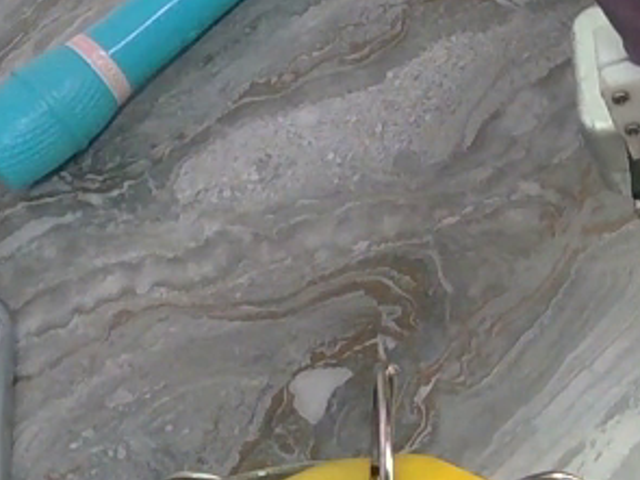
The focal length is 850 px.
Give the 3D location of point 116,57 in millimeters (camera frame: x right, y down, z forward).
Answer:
(-91, -82, 381)

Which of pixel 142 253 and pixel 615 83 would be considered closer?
pixel 615 83

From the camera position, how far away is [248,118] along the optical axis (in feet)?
1.232

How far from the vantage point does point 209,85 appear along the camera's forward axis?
39.6 cm

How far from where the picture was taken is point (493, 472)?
254mm

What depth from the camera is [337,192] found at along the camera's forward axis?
0.335m

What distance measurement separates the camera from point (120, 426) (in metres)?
0.307

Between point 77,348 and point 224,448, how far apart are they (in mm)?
81

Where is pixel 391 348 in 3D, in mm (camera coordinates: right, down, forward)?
(24, 36, 288)

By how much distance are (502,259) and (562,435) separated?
0.066m

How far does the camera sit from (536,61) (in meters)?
0.338

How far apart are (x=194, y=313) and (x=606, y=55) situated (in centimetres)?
20.0

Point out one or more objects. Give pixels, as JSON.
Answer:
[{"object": "keyring", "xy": [382, 424]}]

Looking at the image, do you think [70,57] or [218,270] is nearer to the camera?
[218,270]

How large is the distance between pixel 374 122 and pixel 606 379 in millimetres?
144

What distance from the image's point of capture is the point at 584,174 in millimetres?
301

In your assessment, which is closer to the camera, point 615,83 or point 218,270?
point 615,83

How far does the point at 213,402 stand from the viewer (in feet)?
0.984
